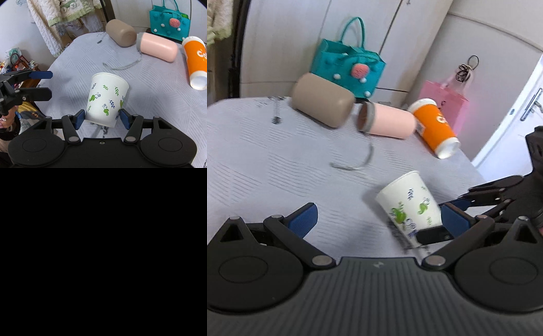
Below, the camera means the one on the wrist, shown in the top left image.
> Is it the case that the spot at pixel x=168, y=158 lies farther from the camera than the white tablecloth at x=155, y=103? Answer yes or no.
no
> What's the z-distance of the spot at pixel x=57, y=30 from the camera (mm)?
746 mm
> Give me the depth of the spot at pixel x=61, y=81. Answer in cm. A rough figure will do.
28 cm
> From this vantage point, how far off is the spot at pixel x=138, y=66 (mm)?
232 mm
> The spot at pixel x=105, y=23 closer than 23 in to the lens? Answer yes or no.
no
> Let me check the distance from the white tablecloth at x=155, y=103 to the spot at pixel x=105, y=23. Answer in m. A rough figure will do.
1.07 m
